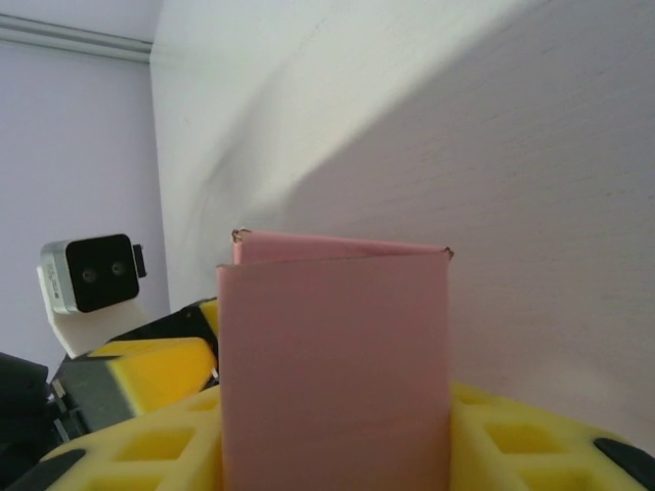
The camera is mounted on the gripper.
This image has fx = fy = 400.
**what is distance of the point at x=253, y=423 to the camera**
0.067 metres

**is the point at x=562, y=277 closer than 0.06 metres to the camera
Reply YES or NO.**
NO

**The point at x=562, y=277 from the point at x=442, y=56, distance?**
0.081 metres

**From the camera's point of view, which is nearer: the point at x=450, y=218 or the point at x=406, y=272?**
The point at x=406, y=272

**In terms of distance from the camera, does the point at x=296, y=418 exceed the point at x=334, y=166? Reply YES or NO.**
NO

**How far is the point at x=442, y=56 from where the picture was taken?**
0.134 metres

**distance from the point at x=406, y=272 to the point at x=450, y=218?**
0.071 metres

